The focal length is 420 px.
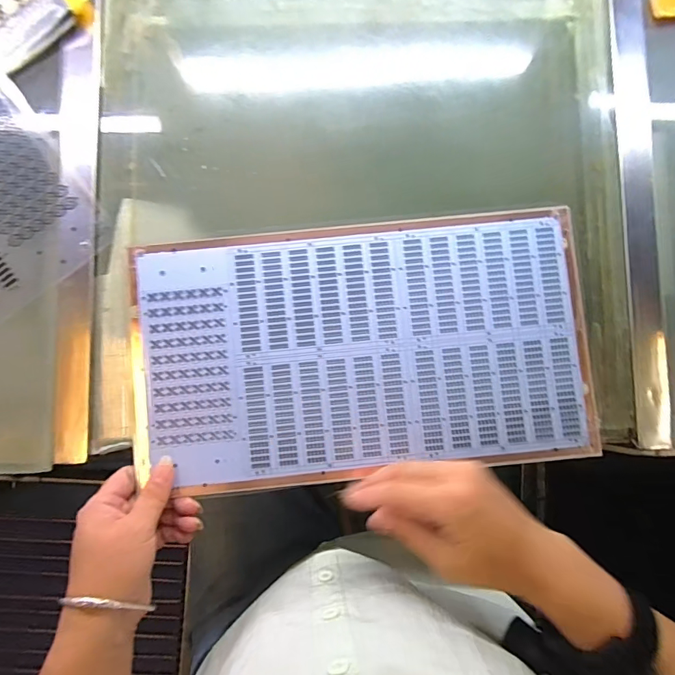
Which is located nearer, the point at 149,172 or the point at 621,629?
the point at 621,629

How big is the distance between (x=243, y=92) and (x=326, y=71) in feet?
0.256

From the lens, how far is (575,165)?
1.268ft

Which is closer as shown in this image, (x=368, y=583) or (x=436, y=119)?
(x=368, y=583)

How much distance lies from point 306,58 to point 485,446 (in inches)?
15.19

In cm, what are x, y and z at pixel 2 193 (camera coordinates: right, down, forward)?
(-29.1, -12.4, 39.0)

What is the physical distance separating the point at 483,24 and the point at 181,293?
1.207 feet

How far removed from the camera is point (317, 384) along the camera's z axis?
0.366 meters

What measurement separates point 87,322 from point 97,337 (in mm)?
16

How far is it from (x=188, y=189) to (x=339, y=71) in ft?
0.574

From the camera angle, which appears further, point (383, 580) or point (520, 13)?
point (520, 13)

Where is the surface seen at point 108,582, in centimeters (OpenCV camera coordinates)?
(-15.4, 16.7, 28.5)

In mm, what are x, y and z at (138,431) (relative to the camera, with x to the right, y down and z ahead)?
(-169, 82, 366)

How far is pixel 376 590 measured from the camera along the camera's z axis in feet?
1.026

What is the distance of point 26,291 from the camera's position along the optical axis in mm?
382

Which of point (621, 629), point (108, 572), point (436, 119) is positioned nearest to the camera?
point (621, 629)

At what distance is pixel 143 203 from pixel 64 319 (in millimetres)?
123

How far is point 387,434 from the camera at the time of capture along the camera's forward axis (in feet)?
1.178

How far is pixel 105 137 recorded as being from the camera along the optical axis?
397 mm

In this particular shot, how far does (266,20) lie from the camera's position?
16.17 inches

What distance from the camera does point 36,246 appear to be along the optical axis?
38.6cm

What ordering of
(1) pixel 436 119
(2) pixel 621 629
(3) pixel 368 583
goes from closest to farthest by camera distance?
(2) pixel 621 629
(3) pixel 368 583
(1) pixel 436 119

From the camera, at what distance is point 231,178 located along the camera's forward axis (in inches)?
15.66
